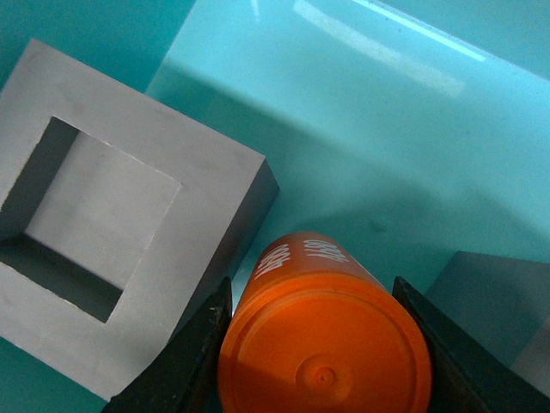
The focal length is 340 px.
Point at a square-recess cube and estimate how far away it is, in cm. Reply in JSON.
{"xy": [134, 206], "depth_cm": 12.0}
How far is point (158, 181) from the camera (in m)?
0.12
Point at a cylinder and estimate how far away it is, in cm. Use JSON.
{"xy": [320, 340], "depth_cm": 7.0}
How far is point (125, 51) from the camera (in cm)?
16.3
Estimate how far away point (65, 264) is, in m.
0.12
